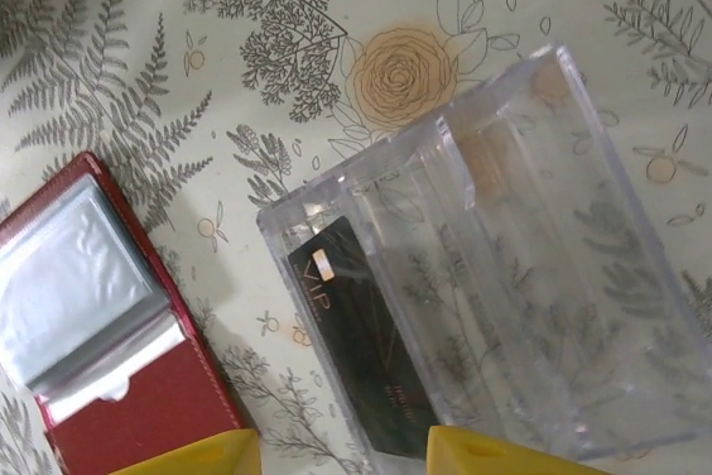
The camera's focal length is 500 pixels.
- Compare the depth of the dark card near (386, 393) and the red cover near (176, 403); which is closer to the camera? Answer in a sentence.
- Between the dark card near (386, 393) and the red cover near (176, 403), the one that comes first in depth is the dark card.
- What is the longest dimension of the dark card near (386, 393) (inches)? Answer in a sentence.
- End to end, the dark card near (386, 393) spans about 3.3 inches.
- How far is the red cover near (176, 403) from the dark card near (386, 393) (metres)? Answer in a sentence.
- Measured in 3D, the distance from the red cover near (176, 403) to the dark card near (386, 393) is 0.107 metres.
